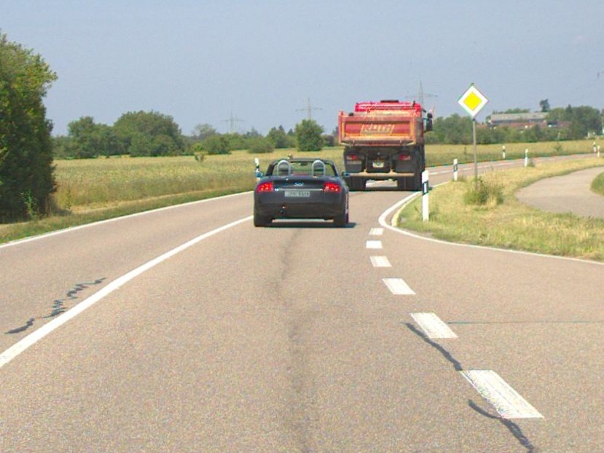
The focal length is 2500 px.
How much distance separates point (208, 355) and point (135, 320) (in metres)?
3.49

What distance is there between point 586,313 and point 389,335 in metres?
3.42

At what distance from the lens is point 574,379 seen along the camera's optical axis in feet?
54.4

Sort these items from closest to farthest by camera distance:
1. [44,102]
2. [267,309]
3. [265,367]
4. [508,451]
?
[508,451], [265,367], [267,309], [44,102]

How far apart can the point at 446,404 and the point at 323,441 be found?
2.13m

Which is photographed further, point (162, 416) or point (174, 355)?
point (174, 355)

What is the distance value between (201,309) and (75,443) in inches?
431

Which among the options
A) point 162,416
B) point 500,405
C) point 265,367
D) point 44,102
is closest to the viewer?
point 162,416

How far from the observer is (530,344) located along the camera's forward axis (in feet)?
63.9

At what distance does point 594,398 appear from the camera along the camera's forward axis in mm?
15427

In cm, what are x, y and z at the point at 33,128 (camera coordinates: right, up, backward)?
(-793, 288, -7366)

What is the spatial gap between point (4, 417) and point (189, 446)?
1.62m

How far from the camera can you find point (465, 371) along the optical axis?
56.7 feet

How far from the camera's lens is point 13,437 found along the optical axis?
43.3 feet

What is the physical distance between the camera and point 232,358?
711 inches

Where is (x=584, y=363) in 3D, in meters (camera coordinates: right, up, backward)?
(2.01, -0.96, -17.82)

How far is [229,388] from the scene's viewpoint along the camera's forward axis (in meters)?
15.8

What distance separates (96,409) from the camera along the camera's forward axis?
47.6 feet

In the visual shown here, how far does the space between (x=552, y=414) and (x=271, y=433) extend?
1977mm

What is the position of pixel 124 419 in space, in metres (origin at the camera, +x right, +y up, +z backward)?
(-1.00, -1.08, -14.04)

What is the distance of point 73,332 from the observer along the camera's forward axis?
20507 millimetres

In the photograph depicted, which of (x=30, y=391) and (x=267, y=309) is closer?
(x=30, y=391)

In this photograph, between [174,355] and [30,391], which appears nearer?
[30,391]
